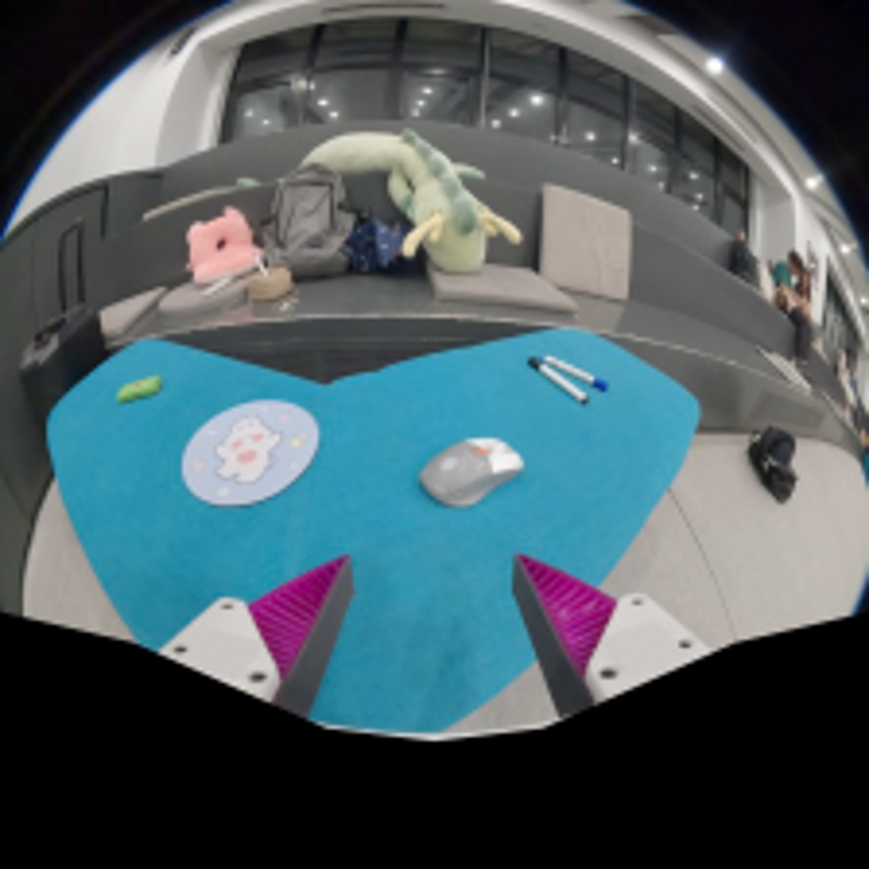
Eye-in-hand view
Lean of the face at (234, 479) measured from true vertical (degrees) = 89
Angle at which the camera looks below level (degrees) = 39
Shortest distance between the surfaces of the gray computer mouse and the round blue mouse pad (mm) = 141
